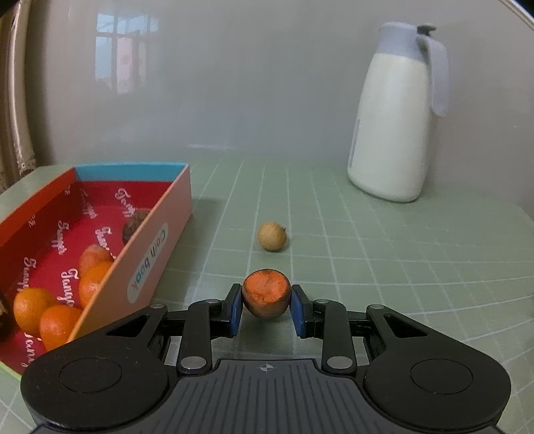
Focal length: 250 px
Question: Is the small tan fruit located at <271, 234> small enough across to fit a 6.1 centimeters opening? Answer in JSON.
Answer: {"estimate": true}

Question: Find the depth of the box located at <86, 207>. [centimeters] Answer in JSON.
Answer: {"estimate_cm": 26.8}

